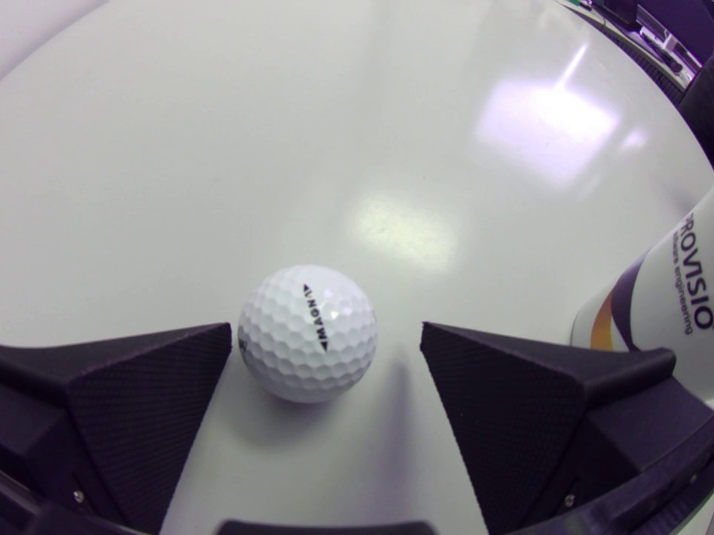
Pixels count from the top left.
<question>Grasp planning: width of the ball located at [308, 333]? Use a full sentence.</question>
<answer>From the image, the width of the ball located at [308, 333] is estimated at 4.0 cm.</answer>
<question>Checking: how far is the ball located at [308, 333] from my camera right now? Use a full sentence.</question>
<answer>From where the picture was taken, the ball located at [308, 333] is about 8.5 cm away.</answer>
